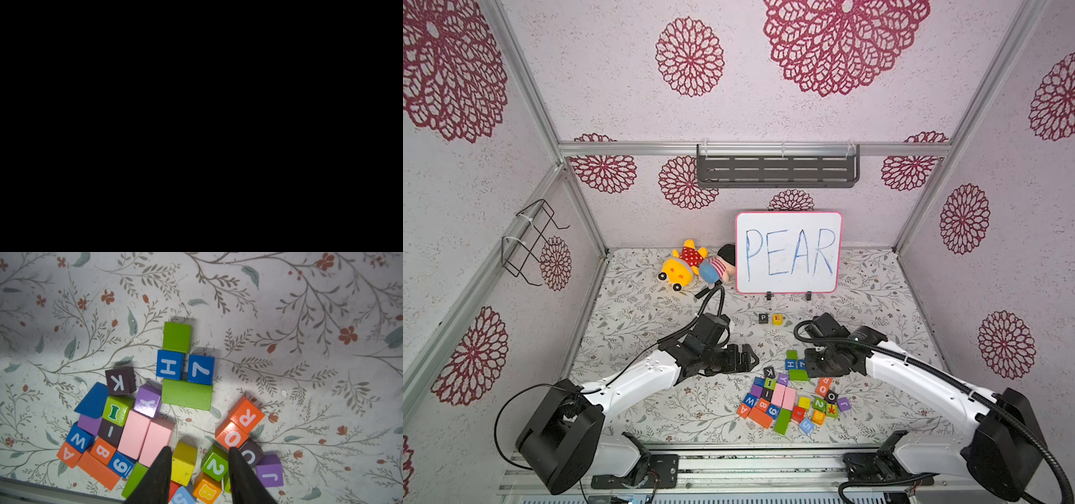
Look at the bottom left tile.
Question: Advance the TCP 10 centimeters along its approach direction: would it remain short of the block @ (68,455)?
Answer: No.

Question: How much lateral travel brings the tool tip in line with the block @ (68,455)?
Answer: Left by 18.5 centimeters.

